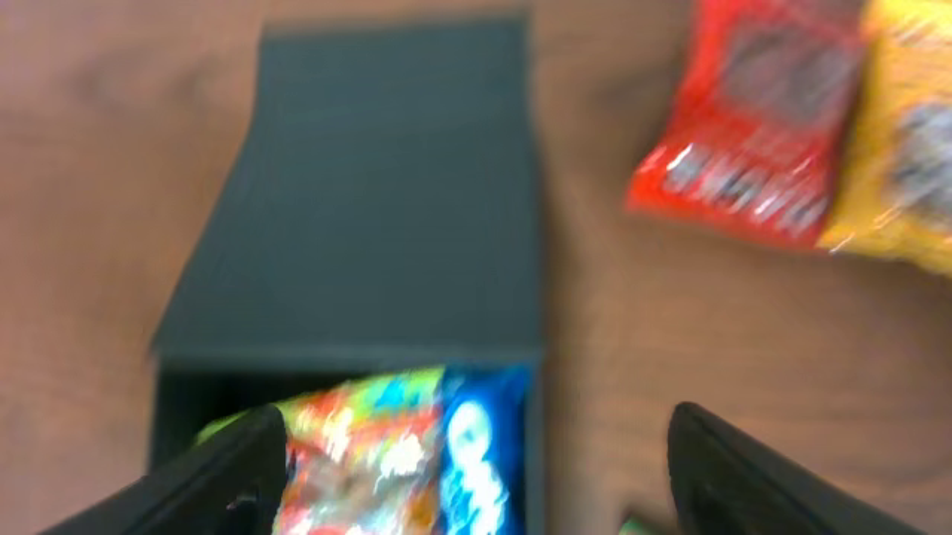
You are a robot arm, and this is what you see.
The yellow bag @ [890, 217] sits 306 millimetres from the gripper's fingertips.
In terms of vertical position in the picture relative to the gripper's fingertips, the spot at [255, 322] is further up.
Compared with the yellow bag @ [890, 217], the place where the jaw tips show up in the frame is lower.
